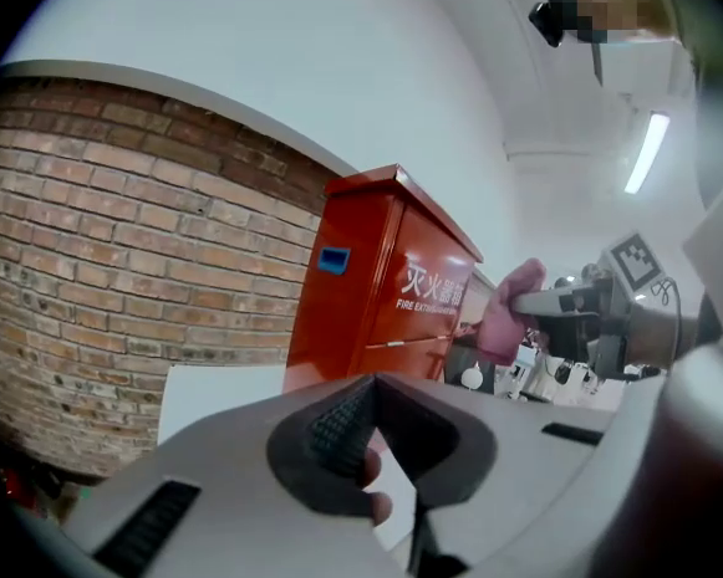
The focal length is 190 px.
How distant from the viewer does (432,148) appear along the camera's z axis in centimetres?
67.9

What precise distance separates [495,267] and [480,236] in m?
0.68

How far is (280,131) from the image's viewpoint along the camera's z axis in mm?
369

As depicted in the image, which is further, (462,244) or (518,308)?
(462,244)

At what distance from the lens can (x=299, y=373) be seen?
31.6cm

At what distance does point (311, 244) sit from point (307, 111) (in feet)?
1.29

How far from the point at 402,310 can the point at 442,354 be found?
0.23m

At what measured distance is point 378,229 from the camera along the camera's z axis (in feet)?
0.72

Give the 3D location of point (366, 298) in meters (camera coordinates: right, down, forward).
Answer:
(0.006, 0.012, 0.224)

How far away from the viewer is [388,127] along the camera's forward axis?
51.6 cm

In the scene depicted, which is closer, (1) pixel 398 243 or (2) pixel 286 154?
(1) pixel 398 243

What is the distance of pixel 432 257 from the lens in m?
0.29

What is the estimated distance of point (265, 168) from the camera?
458mm

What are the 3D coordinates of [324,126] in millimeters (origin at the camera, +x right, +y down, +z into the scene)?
(-104, -427, 397)

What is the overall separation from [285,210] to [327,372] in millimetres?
486

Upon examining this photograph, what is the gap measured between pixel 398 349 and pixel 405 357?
0.098 ft

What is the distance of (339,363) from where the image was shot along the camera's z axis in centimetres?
24.2

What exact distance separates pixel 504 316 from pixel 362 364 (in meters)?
0.19

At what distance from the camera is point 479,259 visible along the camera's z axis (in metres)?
0.41

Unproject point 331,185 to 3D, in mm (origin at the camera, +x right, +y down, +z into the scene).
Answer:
(-55, -182, 306)

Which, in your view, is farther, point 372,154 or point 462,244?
point 372,154

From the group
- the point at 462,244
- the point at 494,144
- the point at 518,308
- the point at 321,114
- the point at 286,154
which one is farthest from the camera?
the point at 494,144

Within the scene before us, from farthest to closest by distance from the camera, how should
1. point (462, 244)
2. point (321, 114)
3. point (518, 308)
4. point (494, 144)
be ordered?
1. point (494, 144)
2. point (321, 114)
3. point (462, 244)
4. point (518, 308)
